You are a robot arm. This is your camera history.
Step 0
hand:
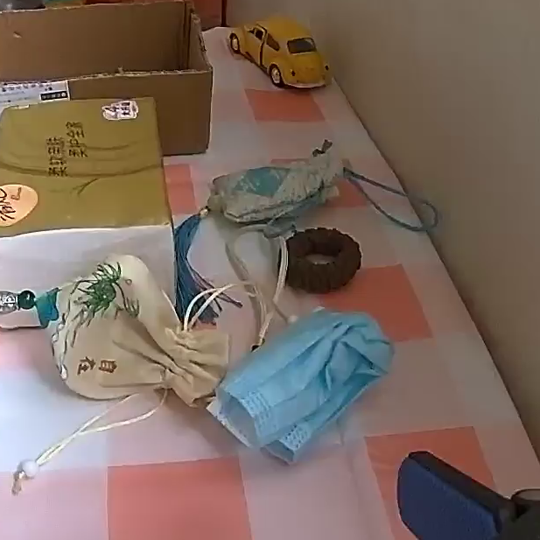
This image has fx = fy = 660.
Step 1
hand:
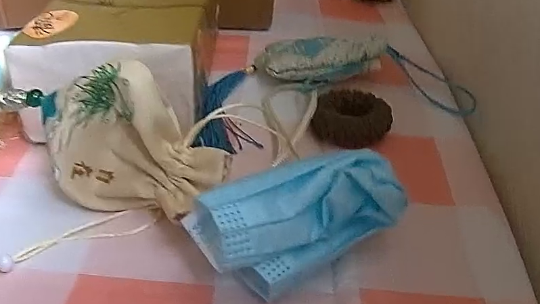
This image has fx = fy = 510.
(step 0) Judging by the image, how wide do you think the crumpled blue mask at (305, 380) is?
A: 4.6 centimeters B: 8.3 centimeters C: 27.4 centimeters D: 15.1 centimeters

A

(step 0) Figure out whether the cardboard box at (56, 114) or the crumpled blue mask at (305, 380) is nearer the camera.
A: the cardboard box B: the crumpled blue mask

B

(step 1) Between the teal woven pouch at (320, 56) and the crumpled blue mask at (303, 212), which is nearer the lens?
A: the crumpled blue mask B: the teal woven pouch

A

